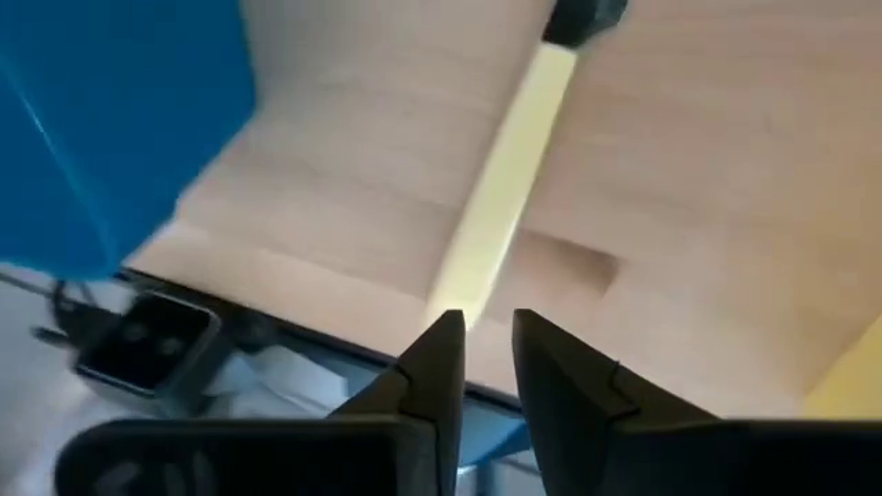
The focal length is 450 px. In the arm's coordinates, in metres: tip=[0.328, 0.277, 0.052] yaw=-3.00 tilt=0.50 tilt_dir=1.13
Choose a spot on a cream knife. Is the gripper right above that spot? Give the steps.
Cream knife: pixel (499, 193)
Going straight down, the gripper lands at: (511, 240)
Gap right in the image ~ -0.005 m
Gap up in the image ~ 0.016 m
Image right, in the arm's axes = (cos(yaw), sin(yaw)) = (cos(-3.00), sin(-3.00)) = (-0.990, -0.141)
Image up, in the arm's axes = (-sin(yaw), cos(yaw)) = (0.141, -0.990)
Move = gap right * image right + gap up * image up = -0.005 * (-0.990, -0.141) + 0.016 * (0.141, -0.990) = (0.007, -0.015) m
Target = tip + move = (0.328, 0.277) + (0.007, -0.015) = (0.335, 0.262) m
Distance to move = sqrt(0.007**2 + (-0.015)**2) = 0.017 m
Lined up (within 0.02 m)? 0.017 < 0.02, so yes
